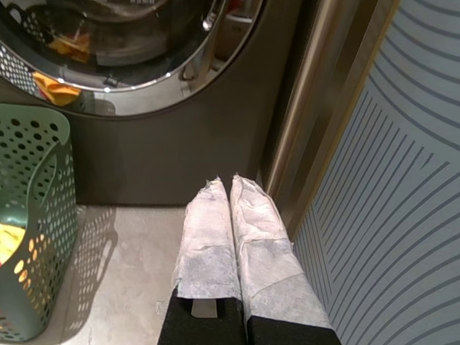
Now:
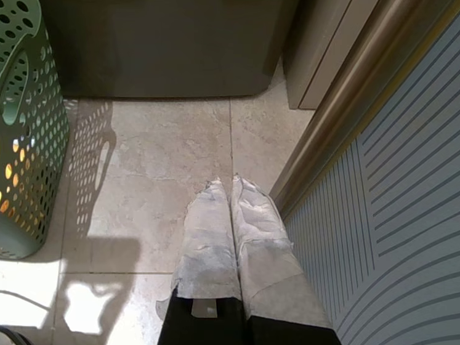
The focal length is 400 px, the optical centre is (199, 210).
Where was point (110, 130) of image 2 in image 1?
[113, 230]
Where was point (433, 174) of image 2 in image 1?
[355, 203]
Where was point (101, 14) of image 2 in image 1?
[114, 134]
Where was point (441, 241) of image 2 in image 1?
[366, 245]
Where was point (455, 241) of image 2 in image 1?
[372, 240]
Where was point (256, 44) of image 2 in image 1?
[237, 159]
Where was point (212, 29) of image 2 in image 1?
[201, 146]
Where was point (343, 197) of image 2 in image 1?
[306, 249]
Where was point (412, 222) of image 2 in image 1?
[349, 242]
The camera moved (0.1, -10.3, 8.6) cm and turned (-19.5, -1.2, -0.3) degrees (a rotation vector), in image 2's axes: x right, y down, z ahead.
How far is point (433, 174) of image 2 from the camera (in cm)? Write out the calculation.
In image 1: (355, 203)
Lens distortion: small
Without the rotation = (355, 203) rotated by (19.5, 1.2, 0.3) degrees = (376, 61)
Shift in y = 61 - 174 = -113 px
Pixels from centre = 61 - 210 = -149 px
Depth = (focal length × move down - pixels from centre × move ahead) / shift = (400 × (-10.3) - (-149) × 8.6) / (-113) = (-4120 - (-1281.4)) / (-113) = -2838.6 / (-113) = 25.1 cm
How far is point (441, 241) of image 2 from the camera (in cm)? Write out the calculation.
In image 1: (366, 245)
Lens distortion: small
Without the rotation = (366, 245) rotated by (19.5, 1.2, 0.3) degrees = (381, 107)
Shift in y = 107 - 241 = -134 px
Pixels from centre = 107 - 210 = -103 px
Depth = (focal length × move down - pixels from centre × move ahead) / shift = (400 × (-10.3) - (-103) × 8.6) / (-134) = (-4120 - (-885.8)) / (-134) = -3234.2 / (-134) = 24.1 cm
